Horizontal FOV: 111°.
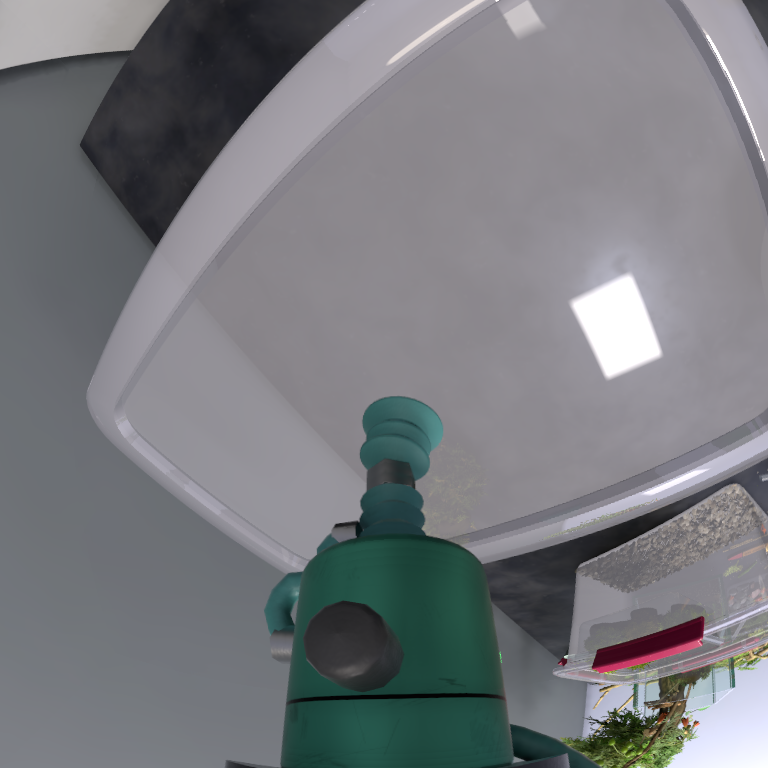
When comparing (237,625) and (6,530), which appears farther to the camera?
(237,625)

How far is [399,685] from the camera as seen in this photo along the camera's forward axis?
0.045 m

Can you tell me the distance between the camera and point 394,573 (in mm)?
61

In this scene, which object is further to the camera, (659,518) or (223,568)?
(659,518)

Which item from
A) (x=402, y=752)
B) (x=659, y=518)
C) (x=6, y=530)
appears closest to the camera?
(x=402, y=752)

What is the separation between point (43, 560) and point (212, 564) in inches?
5.14

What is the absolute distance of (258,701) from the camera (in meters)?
0.239

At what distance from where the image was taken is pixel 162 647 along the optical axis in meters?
0.204

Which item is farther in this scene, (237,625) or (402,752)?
(237,625)

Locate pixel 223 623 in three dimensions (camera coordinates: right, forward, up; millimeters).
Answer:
(-123, 250, -184)

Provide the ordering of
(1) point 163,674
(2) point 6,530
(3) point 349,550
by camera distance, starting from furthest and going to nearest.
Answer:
(1) point 163,674, (2) point 6,530, (3) point 349,550

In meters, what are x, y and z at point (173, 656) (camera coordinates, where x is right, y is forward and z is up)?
(-0.149, 0.207, -0.192)

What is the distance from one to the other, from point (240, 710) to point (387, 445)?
0.953 ft

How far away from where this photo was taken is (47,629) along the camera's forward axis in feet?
0.483

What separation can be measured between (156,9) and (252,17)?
0.278m

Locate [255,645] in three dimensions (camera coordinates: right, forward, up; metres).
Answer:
(-0.104, 0.262, -0.211)

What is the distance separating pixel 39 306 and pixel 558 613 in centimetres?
79.4

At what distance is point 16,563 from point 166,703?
0.139 m

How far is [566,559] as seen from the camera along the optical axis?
0.440 meters

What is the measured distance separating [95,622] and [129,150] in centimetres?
34.9

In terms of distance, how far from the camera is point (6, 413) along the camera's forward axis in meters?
0.172

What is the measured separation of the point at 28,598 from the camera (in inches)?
5.74

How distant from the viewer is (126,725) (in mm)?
154
